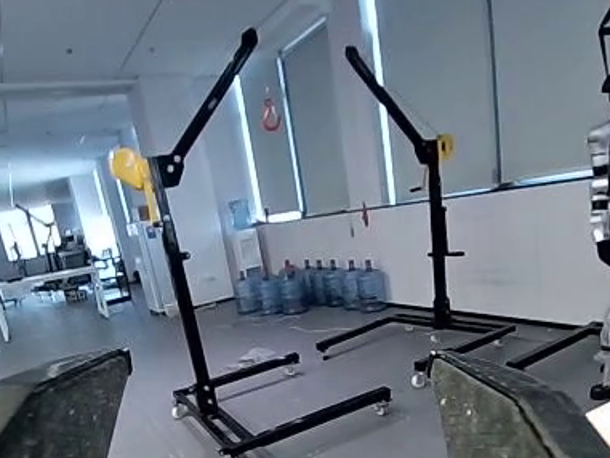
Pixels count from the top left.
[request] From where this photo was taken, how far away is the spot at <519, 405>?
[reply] 2.6 inches.
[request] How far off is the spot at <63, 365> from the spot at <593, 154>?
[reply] 81.3 inches.
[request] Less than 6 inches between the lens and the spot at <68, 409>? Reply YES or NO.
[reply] YES.
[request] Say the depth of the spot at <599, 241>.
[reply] 72.2 inches.
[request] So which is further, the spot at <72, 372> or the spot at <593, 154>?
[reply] The spot at <593, 154>.
